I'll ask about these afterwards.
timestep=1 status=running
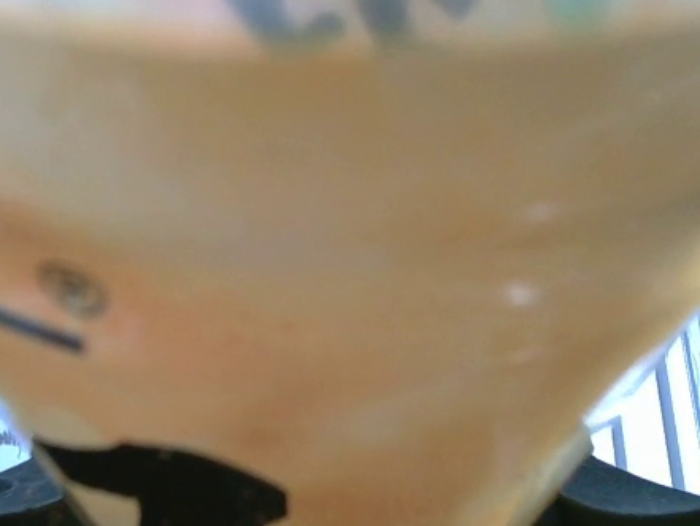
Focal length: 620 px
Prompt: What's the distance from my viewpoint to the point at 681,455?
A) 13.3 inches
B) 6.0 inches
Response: A

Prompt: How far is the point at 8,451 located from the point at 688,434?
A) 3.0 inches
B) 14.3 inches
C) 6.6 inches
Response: B

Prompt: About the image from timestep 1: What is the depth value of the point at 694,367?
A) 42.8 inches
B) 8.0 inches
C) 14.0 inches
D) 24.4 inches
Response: C

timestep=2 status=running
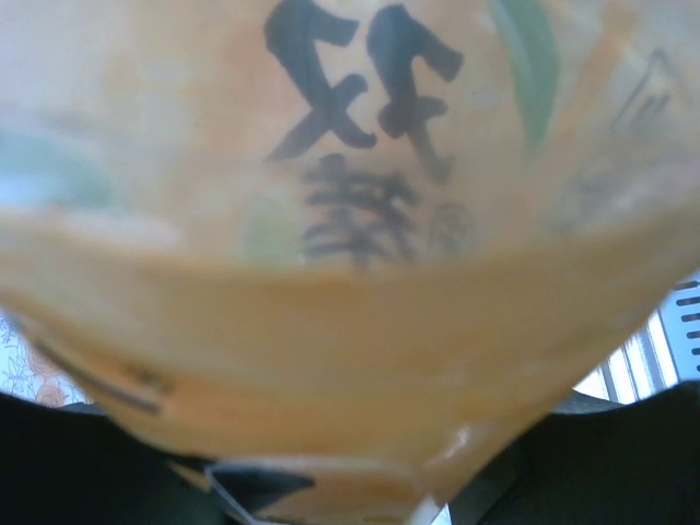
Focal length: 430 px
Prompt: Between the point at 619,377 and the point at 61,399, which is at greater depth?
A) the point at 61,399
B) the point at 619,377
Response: A

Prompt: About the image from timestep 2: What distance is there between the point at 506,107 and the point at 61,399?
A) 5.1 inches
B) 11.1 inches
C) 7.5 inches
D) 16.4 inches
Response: D

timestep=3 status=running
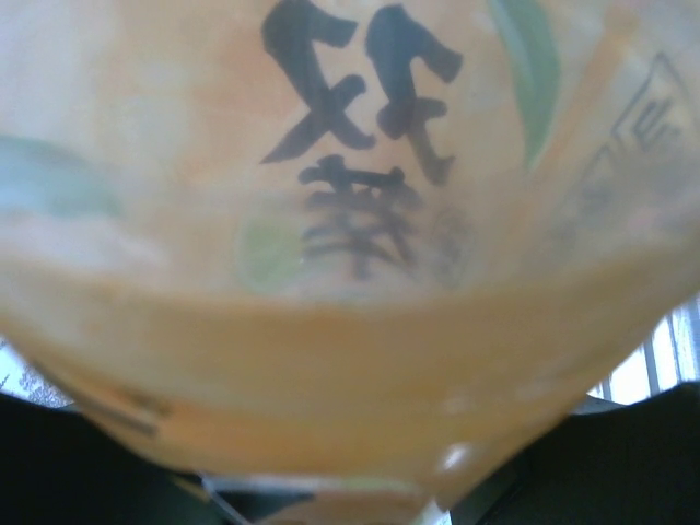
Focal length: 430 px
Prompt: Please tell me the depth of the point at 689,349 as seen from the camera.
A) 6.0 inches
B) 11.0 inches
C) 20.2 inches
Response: B

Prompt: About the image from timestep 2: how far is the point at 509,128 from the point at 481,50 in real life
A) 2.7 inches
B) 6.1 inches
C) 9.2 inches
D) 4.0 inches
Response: A

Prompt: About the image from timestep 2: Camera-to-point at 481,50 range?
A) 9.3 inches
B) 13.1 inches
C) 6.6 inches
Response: B

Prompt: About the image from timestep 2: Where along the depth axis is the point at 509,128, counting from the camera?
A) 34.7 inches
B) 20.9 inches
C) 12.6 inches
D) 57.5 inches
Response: C

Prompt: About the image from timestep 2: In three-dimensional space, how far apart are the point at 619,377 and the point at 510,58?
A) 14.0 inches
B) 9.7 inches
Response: B

